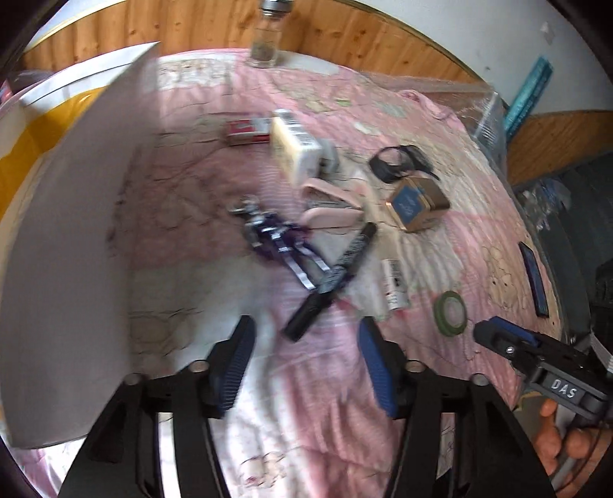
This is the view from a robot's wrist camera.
Query: I want to know how far the point at (213, 212) is from the camera. (in inches)
Result: About 7.4 inches.
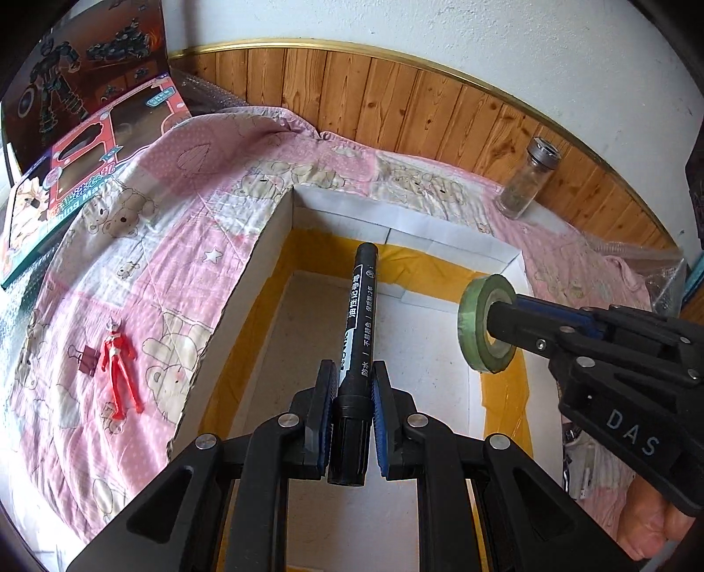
Query: I want to know how far the point at (236, 419) is from the camera. (in inches)
Result: About 7.3 inches.
